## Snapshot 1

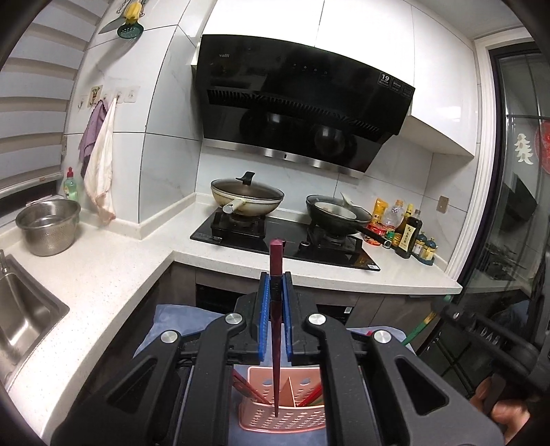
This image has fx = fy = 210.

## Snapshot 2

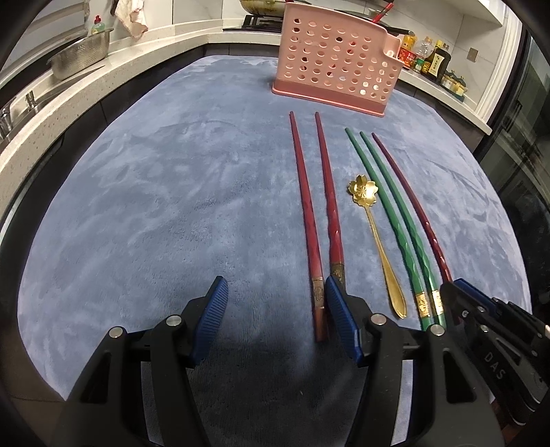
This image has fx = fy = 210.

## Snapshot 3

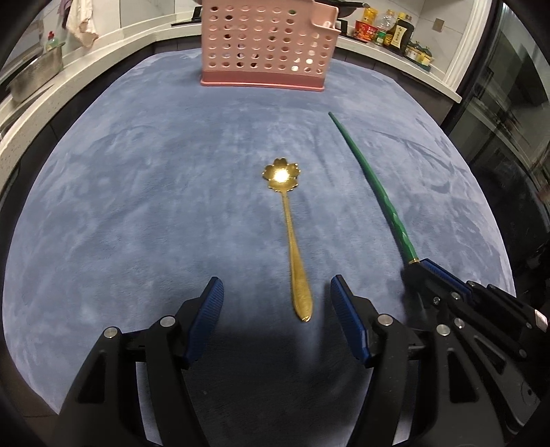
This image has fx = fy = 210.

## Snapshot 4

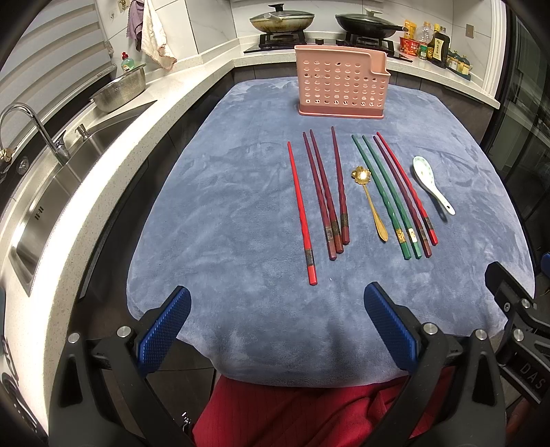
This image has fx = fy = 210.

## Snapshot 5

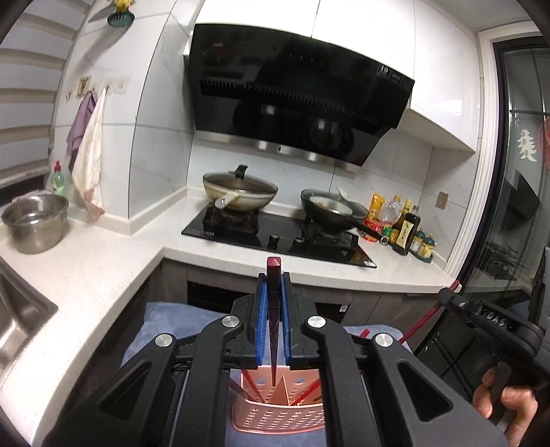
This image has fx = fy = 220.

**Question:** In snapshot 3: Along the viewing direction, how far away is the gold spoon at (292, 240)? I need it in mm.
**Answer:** 141

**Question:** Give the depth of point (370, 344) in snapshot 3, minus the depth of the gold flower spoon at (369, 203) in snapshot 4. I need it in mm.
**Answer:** -193

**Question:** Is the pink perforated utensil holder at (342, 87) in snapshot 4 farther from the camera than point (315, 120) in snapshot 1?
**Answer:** No

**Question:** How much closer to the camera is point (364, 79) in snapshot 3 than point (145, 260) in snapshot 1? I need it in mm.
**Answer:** 171

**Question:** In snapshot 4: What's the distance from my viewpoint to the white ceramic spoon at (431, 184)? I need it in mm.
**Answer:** 252

